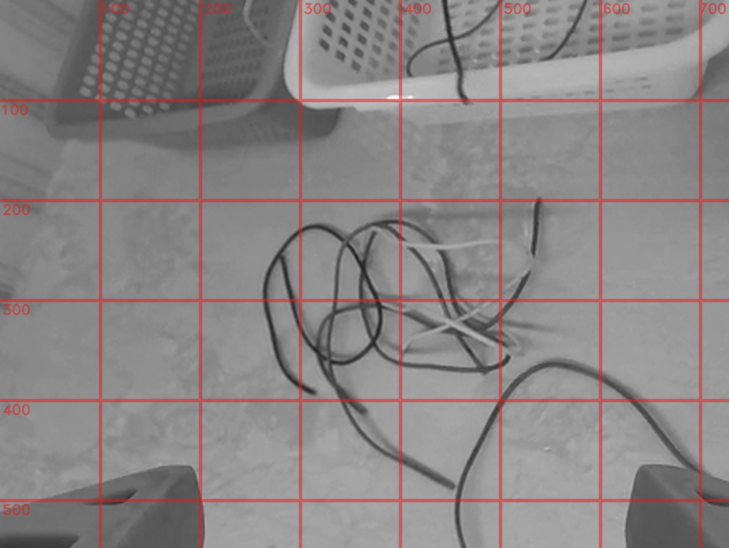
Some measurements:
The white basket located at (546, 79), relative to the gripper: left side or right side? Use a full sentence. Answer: The side of the gripper that the white basket located at (546, 79) is on is the right.
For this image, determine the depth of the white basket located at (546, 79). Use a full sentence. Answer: The range from the camera to the white basket located at (546, 79) is 30.7 cm.
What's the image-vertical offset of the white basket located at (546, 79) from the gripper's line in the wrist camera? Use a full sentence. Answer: In the end effector frame, the vertical misalignment between the approach axis and the white basket located at (546, 79) is 1.3 cm up.
